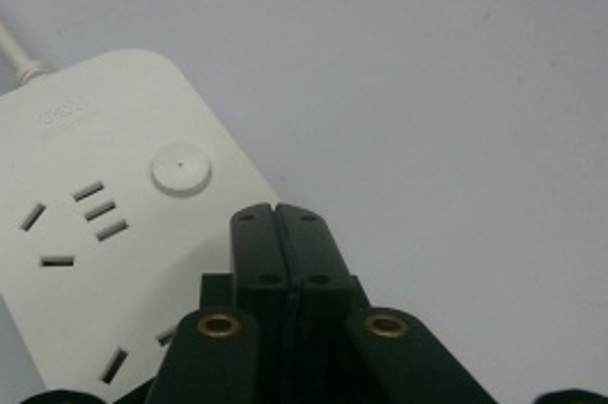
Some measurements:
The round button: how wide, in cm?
1.4 cm
